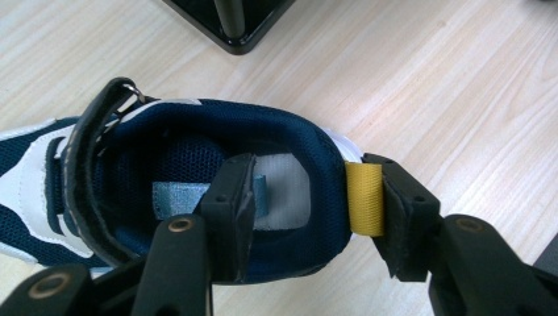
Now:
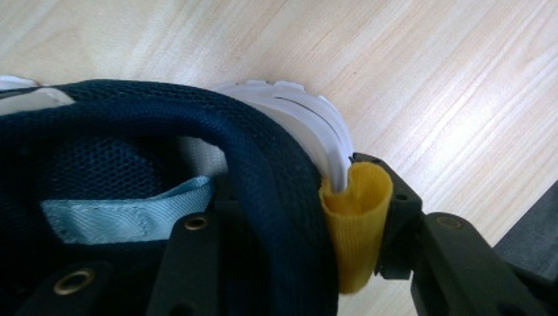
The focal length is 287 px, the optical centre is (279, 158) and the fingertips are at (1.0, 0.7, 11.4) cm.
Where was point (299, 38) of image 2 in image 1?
[327, 99]
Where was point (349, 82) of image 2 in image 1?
[366, 130]
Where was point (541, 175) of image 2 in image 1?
[548, 216]
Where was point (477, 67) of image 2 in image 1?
[469, 121]
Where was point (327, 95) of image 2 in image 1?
[349, 138]
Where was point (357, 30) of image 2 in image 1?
[370, 94]
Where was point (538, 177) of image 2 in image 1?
[546, 217]
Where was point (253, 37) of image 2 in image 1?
[294, 98]
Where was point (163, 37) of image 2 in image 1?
[232, 96]
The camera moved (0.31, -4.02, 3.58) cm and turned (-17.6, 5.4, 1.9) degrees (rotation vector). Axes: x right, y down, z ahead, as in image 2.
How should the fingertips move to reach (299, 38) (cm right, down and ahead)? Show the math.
In image 1: (327, 99)
Lens distortion: small
With the camera's turn undone = (327, 99) rotated by (17.6, -5.4, -1.9) degrees = (300, -3)
Shift in y = -3 - 38 = -41 px
Pixels from centre = -3 - 158 = -161 px
Depth = (focal length × move down - pixels from centre × move ahead) / shift = (287 × (-4.02) - (-161) × 3.58) / (-41) = (-1153.74 - (-576.38)) / (-41) = -577.36 / (-41) = 14.1 cm
Right of the camera = (x - centre x) × depth / focal length = (299 - 279) × 14.1 / 287 = 1.0 cm
Down from the camera = (y - centre y) × depth / focal length = (38 - 158) × 14.1 / 287 = -5.9 cm
From the fingertips = (right, down, depth) - fingertips = (1.0, -5.9, 14.1) - (1.0, 0.7, 11.4) = (0.0, -6.6, 2.7) cm
Would closing now pinch that exact spot? no
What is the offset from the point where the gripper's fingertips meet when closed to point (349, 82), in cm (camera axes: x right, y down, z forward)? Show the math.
In image 1: (366, 130)
Lens distortion: small
With the camera's turn undone = (366, 130) rotated by (17.6, -5.4, -1.9) degrees = (340, 34)
Shift in y = 34 - 82 = -48 px
Pixels from centre = 34 - 158 = -124 px
Depth = (focal length × move down - pixels from centre × move ahead) / shift = (287 × (-4.02) - (-124) × 3.58) / (-48) = (-1153.74 - (-443.92)) / (-48) = -709.82 / (-48) = 14.8 cm
Right of the camera = (x - centre x) × depth / focal length = (349 - 279) × 14.8 / 287 = 3.6 cm
Down from the camera = (y - centre y) × depth / focal length = (82 - 158) × 14.8 / 287 = -3.9 cm
From the fingertips = (right, down, depth) - fingertips = (3.6, -3.9, 14.8) - (1.0, 0.7, 11.4) = (2.6, -4.6, 3.4) cm
Would closing now pinch that exact spot? no
